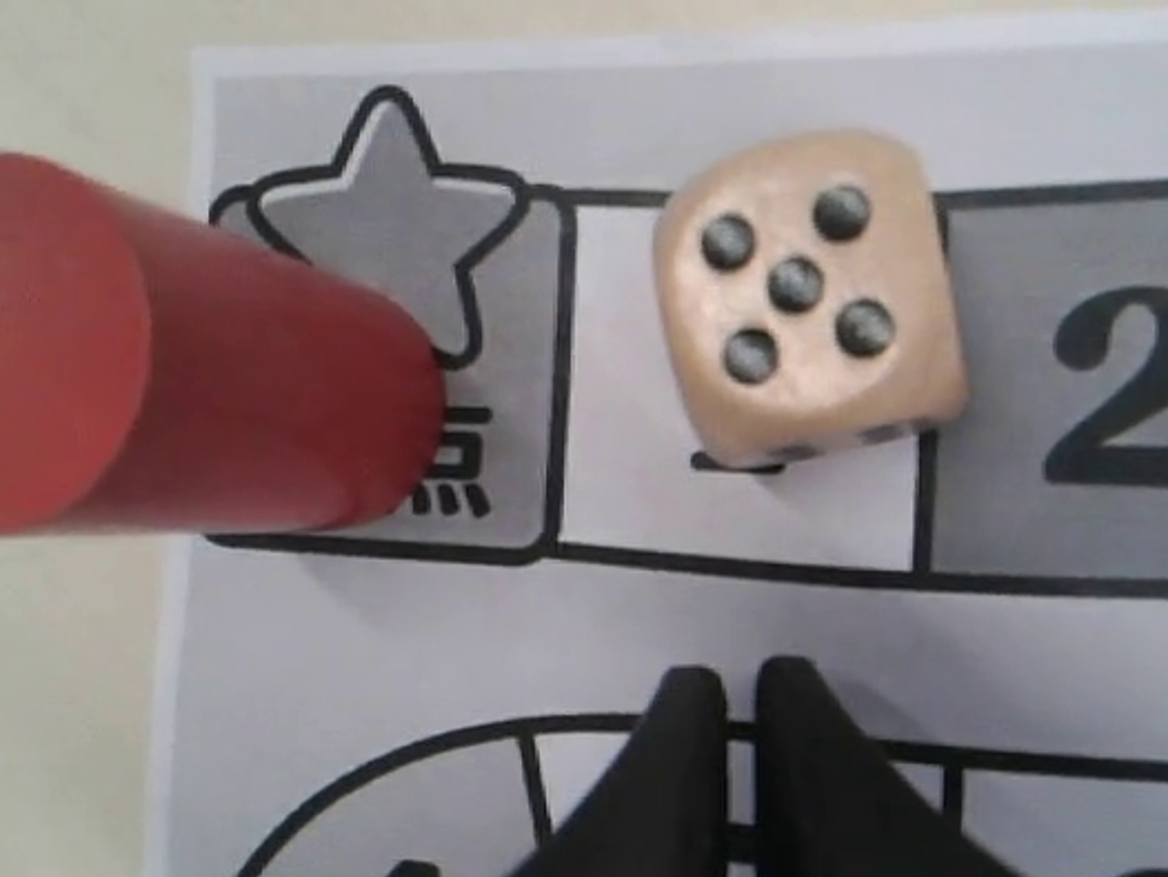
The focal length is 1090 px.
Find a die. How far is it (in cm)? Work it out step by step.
Pixel: (798, 256)
Endpoints: (662, 326), (945, 266)
Span in pixels = sqrt((945 - 662)**2 + (326 - 266)**2) = 289 px
Actual span ~ 2.8 cm
Distance from the camera = focal length * actual span / span in pixels = 1090 * 2.8 / 289 = 10.6 cm
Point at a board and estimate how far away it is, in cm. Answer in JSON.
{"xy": [1104, 605], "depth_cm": 12.9}
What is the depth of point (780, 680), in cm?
11.1
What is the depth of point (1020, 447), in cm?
13.1
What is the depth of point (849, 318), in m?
0.106
